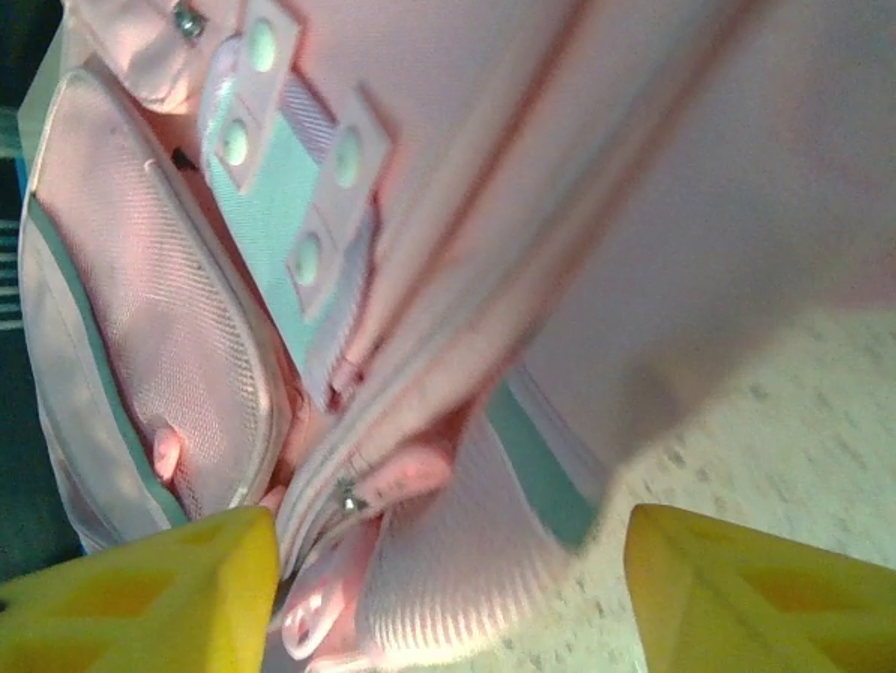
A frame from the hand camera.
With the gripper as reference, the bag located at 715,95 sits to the right.
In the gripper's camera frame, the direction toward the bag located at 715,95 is up.
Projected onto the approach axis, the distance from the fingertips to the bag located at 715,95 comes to 8 cm.
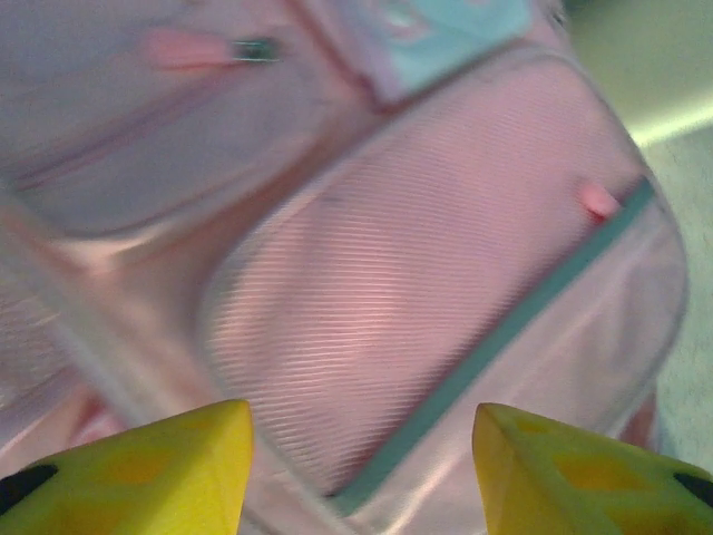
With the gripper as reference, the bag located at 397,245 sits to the right.
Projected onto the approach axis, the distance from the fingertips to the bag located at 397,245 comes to 10 cm.
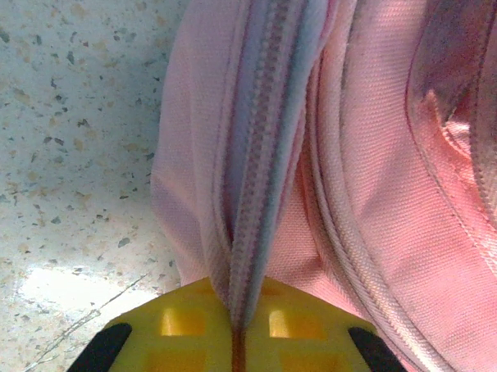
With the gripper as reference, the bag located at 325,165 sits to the right.
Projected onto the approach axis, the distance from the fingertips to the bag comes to 2 cm.
